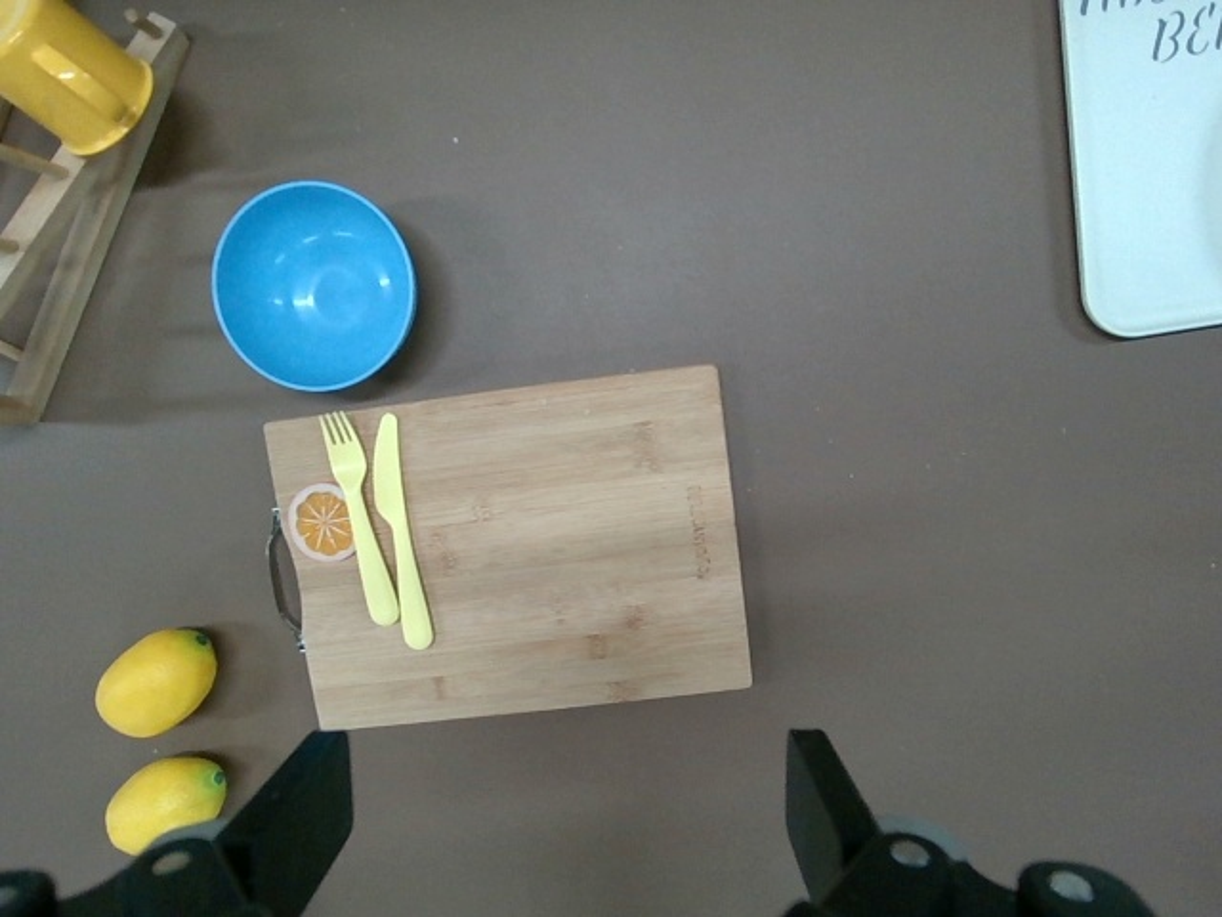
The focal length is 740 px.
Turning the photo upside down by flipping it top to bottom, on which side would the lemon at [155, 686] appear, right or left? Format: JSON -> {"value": "left"}
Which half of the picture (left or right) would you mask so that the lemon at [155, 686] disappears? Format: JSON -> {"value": "left"}
